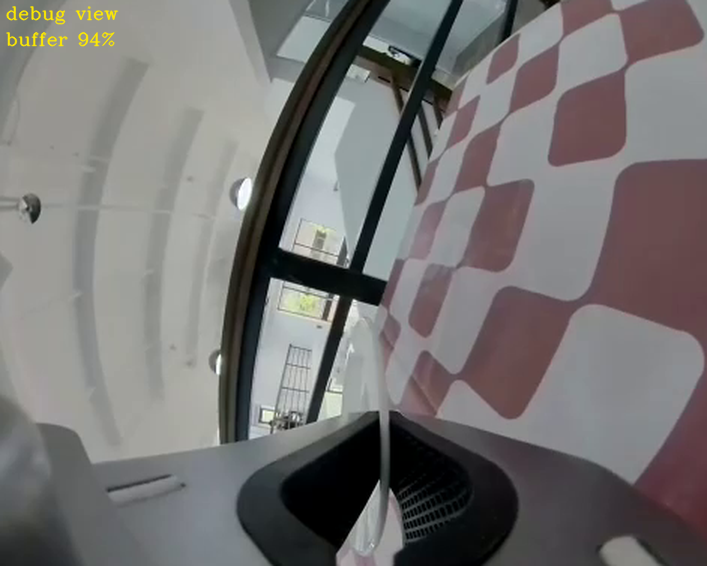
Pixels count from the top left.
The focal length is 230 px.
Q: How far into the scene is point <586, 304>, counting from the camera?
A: around 8.4 cm
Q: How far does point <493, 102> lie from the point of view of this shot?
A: around 21.0 cm
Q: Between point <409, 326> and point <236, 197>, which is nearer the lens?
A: point <409, 326>
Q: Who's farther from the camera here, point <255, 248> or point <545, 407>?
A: point <255, 248>
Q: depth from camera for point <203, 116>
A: around 289.5 cm
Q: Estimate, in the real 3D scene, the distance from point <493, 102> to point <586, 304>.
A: around 27.4 cm
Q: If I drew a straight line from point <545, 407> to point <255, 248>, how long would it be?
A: around 46.1 cm
